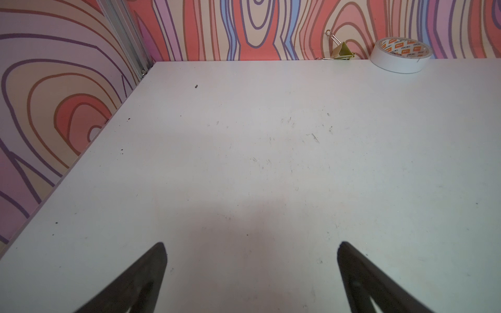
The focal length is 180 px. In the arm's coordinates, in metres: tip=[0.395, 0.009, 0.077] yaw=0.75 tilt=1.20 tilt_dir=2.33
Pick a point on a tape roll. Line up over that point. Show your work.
Tape roll: at (406, 62)
Going straight down, the gripper lands at: (253, 276)
Error right in the picture ≈ 0.269 m
Error up in the picture ≈ 0.289 m
Picture right, in the arm's axes = (cos(yaw), sin(yaw)) = (cos(0.75), sin(0.75)) = (0.732, 0.682)
Picture up, in the arm's axes = (-sin(yaw), cos(yaw)) = (-0.682, 0.732)
Move = error right × picture right + error up × picture up = 0.269 × (0.732, 0.682) + 0.289 × (-0.682, 0.732) = (0.000, 0.395) m
New position = tip + move = (0.395, 0.009) + (0.000, 0.395) = (0.395, 0.404) m
Distance to move = √(0.000² + 0.395²) = 0.395 m
Already lined up (within 0.02 m)? 0.395 ≥ 0.02, so no
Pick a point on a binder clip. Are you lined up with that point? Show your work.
Binder clip: at (341, 52)
Going straight down, the gripper lands at: (253, 276)
Error right in the picture ≈ 0.186 m
Error up in the picture ≈ 0.361 m
Picture right, in the arm's axes = (cos(yaw), sin(yaw)) = (cos(0.75), sin(0.75)) = (0.732, 0.682)
Picture up, in the arm's axes = (-sin(yaw), cos(yaw)) = (-0.682, 0.732)
Move = error right × picture right + error up × picture up = 0.186 × (0.732, 0.682) + 0.361 × (-0.682, 0.732) = (-0.110, 0.391) m
New position = tip + move = (0.395, 0.009) + (-0.110, 0.391) = (0.285, 0.400) m
Distance to move = √((-0.110)² + 0.391²) = 0.406 m
Lined up (within 0.02 m)? 0.406 ≥ 0.02, so no
